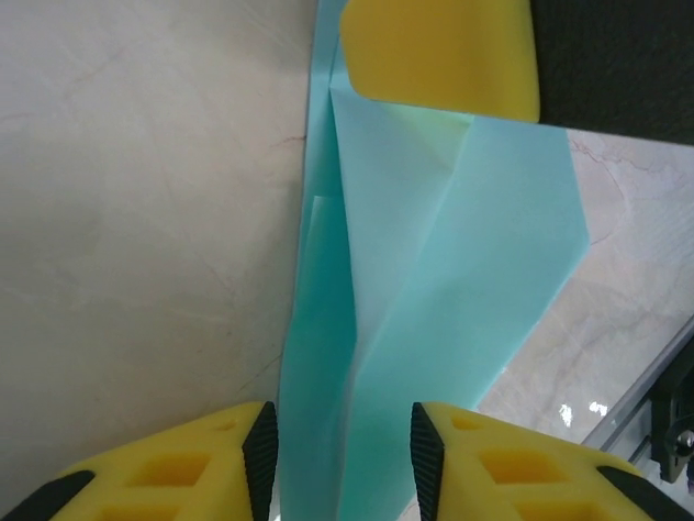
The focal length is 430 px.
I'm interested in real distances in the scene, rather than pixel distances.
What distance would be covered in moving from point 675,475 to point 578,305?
179 mm

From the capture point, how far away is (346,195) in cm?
10.0

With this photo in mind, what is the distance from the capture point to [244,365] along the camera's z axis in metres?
0.09

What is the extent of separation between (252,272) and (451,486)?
0.05 metres

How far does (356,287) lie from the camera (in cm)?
10.4

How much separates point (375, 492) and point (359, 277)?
2.30 inches

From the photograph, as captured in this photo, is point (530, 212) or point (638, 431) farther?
point (638, 431)

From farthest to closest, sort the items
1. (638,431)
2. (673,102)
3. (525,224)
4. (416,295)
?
(638,431) → (525,224) → (416,295) → (673,102)

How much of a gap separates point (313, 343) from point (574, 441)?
0.532 ft

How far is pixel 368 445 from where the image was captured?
11.1cm

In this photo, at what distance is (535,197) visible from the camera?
0.15 metres

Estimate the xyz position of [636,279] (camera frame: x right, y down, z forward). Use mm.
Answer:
(148, 10, 221)

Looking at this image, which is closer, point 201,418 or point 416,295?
point 201,418

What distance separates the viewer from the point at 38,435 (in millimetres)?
69

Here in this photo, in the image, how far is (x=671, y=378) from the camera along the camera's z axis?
25.9 cm

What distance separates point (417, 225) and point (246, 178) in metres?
0.05

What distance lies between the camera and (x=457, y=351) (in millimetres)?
131

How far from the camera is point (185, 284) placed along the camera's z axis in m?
0.08

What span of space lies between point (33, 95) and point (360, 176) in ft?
0.21

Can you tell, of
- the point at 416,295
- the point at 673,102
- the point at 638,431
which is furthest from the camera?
the point at 638,431

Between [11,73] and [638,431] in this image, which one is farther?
[638,431]

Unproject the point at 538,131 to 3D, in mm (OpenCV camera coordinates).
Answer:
(64, -43, 145)

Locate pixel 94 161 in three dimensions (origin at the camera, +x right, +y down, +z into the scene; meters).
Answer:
(-0.041, -0.016, 0.069)
